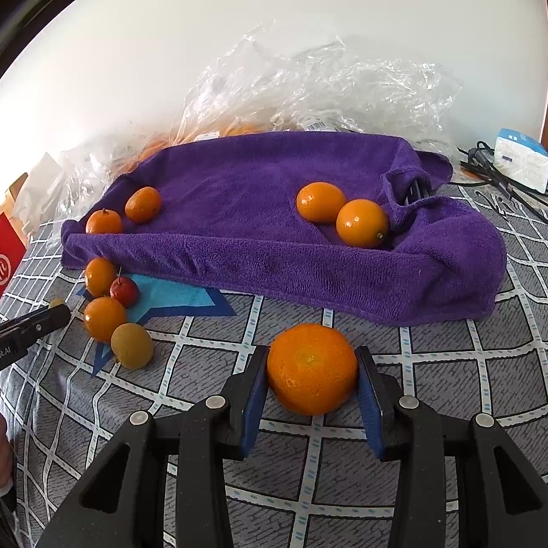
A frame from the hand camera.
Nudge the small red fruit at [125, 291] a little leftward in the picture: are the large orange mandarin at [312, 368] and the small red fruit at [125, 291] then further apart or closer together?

further apart

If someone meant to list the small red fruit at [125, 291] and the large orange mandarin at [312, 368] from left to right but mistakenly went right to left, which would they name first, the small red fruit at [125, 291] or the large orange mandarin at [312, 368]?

the large orange mandarin

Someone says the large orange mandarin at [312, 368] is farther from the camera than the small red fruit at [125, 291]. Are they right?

no

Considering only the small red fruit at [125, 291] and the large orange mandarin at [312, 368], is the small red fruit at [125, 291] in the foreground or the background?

the background

